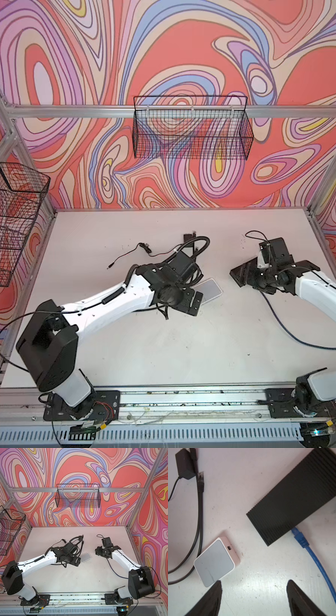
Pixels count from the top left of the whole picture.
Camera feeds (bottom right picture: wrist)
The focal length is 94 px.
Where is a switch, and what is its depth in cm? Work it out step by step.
Location: (302, 495)
Opposite edges: (285, 475), (313, 512)
Size in the image = sqrt((313 - 285)^2 + (512 - 475)^2) = 46 px
Physical size: about 6.4 cm
Depth = focal length * physical size / size in the image = 94 * 6.4 / 46 = 13.1 cm
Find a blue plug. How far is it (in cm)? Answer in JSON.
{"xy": [298, 536], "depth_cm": 14.6}
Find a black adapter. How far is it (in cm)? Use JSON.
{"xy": [183, 463], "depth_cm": 22.0}
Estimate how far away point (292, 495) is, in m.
0.139
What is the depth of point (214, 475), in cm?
22.1
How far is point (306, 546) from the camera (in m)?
0.145
